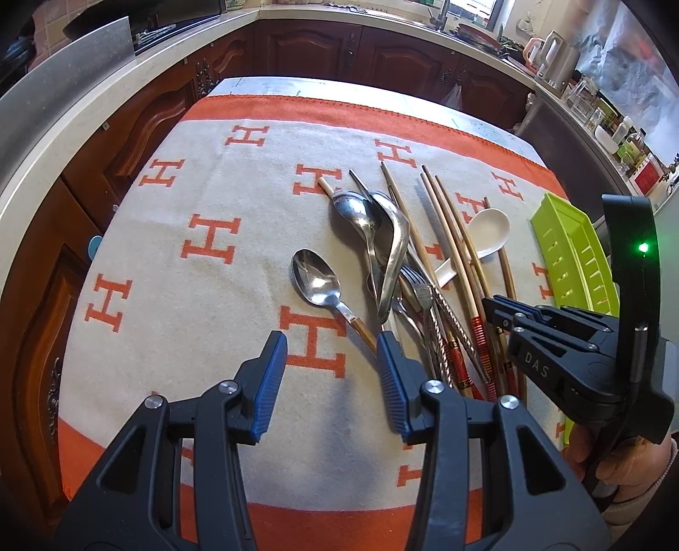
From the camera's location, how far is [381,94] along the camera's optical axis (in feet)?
1.240

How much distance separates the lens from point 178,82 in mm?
328

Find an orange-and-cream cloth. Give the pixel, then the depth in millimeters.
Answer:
(204, 305), 168 millimeters

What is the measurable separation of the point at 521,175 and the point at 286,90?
40.5 centimetres

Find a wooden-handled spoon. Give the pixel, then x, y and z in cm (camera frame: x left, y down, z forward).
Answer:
(316, 278), at (1.1, 0.9, 18.0)

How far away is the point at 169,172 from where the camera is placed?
226 millimetres

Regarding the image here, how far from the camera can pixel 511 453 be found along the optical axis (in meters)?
0.041

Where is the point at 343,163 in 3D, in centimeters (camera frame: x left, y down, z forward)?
(-1.1, -10.7, 25.7)

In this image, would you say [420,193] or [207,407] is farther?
[420,193]

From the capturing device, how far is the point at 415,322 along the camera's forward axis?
0.581 feet

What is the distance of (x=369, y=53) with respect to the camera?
0.669m

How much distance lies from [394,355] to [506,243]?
8.95 inches

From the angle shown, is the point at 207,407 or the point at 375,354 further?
the point at 375,354

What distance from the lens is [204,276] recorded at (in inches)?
7.04

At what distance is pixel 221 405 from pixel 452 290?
0.190 metres

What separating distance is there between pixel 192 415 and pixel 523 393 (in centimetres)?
23.2

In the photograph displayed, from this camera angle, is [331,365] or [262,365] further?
[331,365]

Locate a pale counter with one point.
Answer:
(69, 132)

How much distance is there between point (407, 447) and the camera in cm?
13.8

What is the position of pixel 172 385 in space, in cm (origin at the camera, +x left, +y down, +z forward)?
(10.7, 8.0, 13.8)
